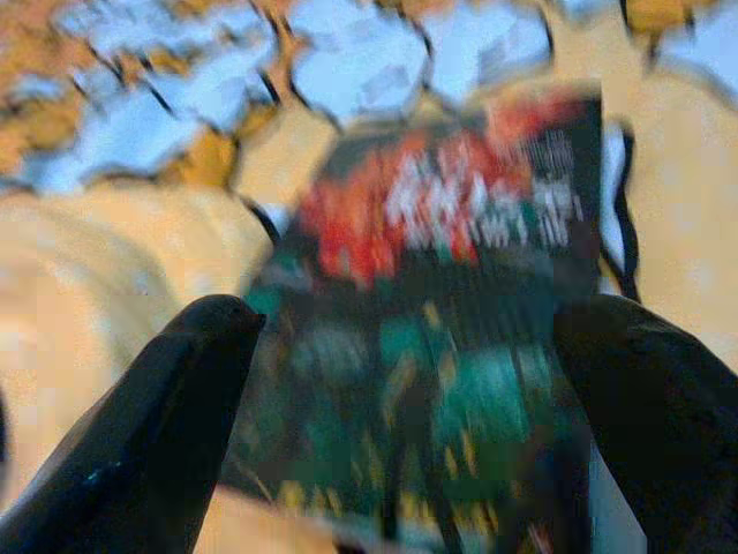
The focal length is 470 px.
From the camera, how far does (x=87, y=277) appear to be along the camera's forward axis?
192 millimetres

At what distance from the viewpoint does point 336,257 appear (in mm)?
192

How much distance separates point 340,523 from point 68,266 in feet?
0.516

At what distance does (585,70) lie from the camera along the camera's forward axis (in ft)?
0.870

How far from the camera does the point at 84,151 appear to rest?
12.71 inches

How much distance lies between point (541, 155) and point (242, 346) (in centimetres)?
15.3

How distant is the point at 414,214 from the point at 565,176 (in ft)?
0.200

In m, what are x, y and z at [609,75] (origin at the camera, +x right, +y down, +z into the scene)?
(0.134, -0.110, 0.258)

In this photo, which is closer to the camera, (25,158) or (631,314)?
(631,314)

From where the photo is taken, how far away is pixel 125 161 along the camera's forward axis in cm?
30.5

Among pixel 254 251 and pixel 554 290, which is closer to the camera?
pixel 554 290

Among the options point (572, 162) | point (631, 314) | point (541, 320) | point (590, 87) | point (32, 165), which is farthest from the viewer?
point (32, 165)

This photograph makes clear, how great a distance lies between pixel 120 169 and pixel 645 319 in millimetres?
311

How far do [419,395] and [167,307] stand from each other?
11.6cm

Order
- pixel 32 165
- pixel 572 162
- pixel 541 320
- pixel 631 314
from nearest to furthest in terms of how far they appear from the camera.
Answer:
pixel 631 314, pixel 541 320, pixel 572 162, pixel 32 165

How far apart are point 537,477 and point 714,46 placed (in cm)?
26.7

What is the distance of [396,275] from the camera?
175 mm

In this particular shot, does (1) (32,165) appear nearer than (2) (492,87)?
No

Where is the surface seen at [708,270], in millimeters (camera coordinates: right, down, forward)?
(126, -1, 171)

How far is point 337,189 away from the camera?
8.92 inches

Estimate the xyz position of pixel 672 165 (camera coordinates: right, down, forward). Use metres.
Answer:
(0.135, -0.048, 0.205)

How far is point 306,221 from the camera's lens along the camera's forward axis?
0.710 feet

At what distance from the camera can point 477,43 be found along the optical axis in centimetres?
31.4
